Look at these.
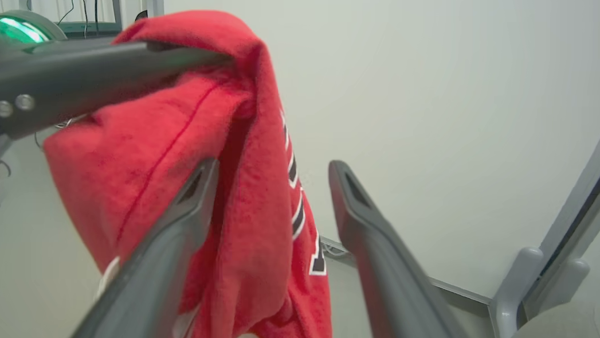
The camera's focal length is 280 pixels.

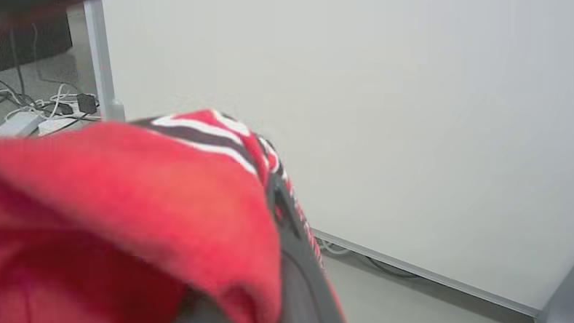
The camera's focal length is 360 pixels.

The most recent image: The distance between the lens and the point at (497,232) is 0.595 m.
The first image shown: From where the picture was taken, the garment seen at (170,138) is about 0.084 m away.
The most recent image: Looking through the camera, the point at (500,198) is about 0.569 m away.
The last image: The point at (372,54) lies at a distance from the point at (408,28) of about 0.060 m.
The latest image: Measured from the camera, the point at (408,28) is 0.512 m away.
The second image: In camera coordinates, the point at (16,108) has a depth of 1.205 m.
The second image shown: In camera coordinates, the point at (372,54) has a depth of 0.546 m.
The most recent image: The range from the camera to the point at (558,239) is 0.564 m.
